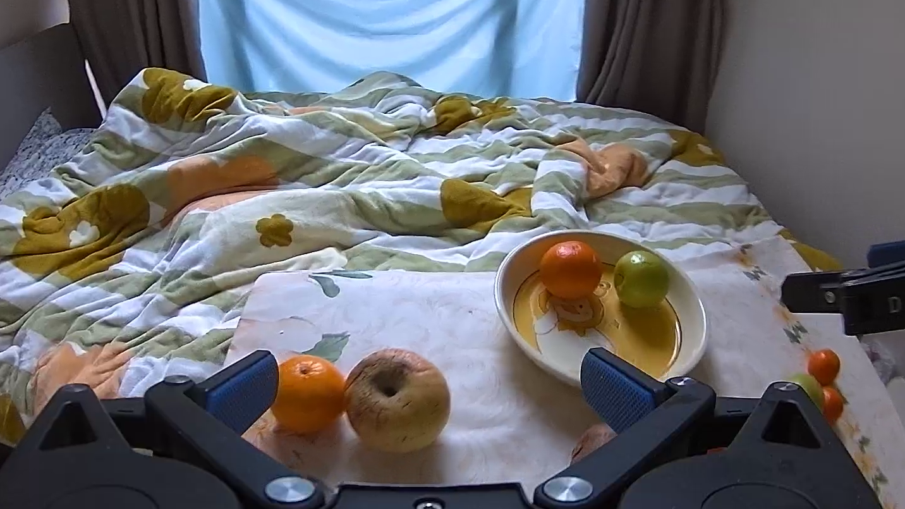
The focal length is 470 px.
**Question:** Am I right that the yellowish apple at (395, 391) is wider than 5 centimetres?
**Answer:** Yes.

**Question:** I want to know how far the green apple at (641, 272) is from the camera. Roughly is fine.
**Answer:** 38 centimetres.

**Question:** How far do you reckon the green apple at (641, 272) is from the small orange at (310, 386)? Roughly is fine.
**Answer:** 28 centimetres.

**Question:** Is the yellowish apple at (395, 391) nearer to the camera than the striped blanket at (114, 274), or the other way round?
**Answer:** The yellowish apple.

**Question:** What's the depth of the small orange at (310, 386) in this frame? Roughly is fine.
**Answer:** 30 centimetres.

